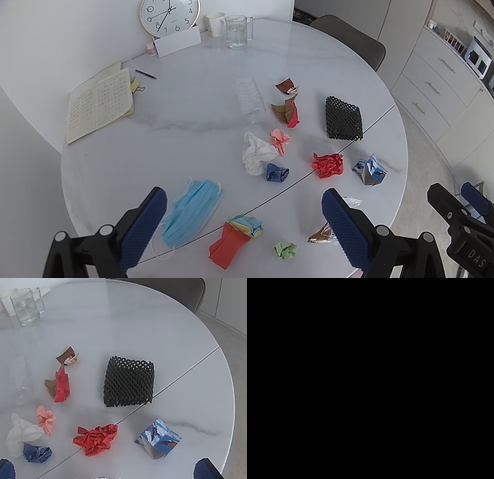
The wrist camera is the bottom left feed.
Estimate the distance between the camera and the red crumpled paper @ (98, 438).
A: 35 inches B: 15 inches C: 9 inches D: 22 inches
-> B: 15 inches
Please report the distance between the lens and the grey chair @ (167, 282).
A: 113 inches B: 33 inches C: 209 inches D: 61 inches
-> B: 33 inches
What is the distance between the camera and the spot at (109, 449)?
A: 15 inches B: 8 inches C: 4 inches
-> A: 15 inches
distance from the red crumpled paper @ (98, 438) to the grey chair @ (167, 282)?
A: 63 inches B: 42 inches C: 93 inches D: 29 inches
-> D: 29 inches
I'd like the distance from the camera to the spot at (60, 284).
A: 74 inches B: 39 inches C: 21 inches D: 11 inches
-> B: 39 inches
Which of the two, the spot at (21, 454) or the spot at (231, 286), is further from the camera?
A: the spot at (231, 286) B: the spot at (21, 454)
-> A: the spot at (231, 286)
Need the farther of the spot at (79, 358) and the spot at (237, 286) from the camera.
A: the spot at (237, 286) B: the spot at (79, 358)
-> A: the spot at (237, 286)
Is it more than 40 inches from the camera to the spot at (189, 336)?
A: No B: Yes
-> A: No
